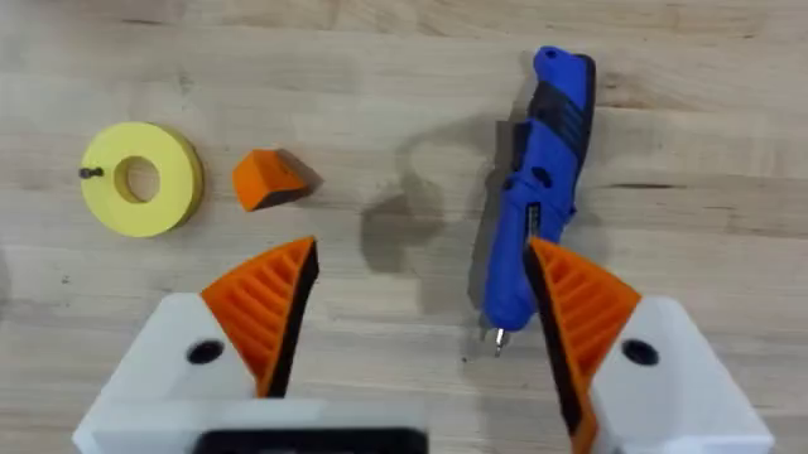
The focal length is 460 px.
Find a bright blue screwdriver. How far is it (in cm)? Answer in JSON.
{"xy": [540, 189], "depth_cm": 32.1}
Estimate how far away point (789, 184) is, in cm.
35.7
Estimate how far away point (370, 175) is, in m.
0.364
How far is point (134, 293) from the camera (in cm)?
38.3
